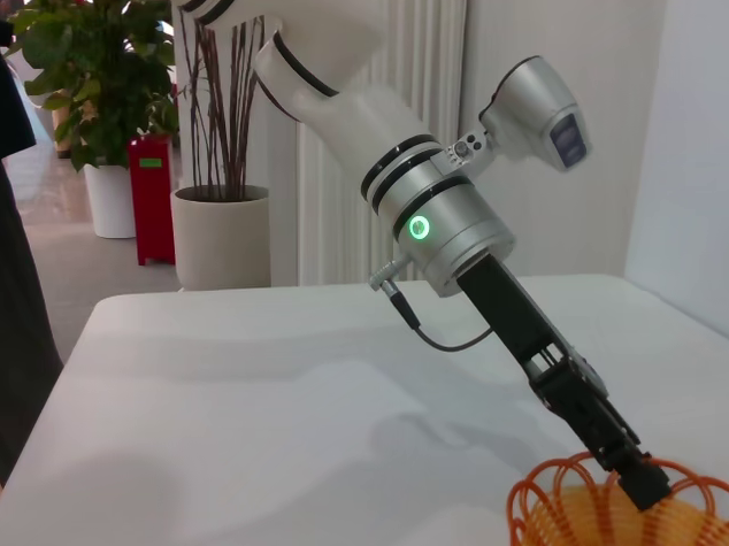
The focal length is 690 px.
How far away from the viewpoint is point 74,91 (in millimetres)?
3704

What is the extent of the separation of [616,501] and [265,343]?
361mm

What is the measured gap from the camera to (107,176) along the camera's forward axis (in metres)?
3.671

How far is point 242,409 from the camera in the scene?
528 millimetres

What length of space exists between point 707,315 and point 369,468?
1.431 feet

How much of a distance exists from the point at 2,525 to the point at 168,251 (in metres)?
3.171

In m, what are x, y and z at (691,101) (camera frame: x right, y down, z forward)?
(0.337, -0.177, 0.722)

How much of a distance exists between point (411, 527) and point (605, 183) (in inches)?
35.48

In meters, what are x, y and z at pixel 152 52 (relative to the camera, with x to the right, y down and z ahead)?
(-1.055, -1.100, 3.512)

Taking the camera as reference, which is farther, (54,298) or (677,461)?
(54,298)

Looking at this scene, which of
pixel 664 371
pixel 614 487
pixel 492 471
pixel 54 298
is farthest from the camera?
pixel 54 298

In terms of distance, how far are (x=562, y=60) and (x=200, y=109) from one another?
1.812m

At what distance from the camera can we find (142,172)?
3353 millimetres

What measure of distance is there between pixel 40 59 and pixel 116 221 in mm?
867

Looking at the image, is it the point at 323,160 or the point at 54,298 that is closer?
the point at 323,160

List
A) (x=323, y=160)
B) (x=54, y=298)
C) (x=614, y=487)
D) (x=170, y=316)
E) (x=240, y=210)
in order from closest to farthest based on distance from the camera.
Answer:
1. (x=614, y=487)
2. (x=170, y=316)
3. (x=323, y=160)
4. (x=240, y=210)
5. (x=54, y=298)

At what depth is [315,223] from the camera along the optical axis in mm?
1896

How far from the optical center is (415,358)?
24.44 inches

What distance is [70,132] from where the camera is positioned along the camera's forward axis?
3.774m

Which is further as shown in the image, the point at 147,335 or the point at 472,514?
the point at 147,335

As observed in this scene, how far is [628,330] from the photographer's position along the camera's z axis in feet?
2.271

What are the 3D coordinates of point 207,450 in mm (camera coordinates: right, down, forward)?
(-106, 120, 475)

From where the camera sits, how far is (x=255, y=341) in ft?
2.135
